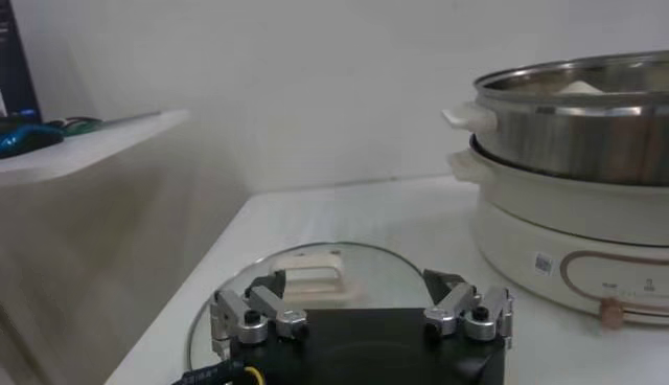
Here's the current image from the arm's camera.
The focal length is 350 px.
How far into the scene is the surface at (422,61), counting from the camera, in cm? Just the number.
65.0
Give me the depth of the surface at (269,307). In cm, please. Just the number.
17.1
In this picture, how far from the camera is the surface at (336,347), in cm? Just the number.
14.6
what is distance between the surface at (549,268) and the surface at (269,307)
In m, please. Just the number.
0.299
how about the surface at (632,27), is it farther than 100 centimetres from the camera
no
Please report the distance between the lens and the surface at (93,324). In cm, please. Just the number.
100.0
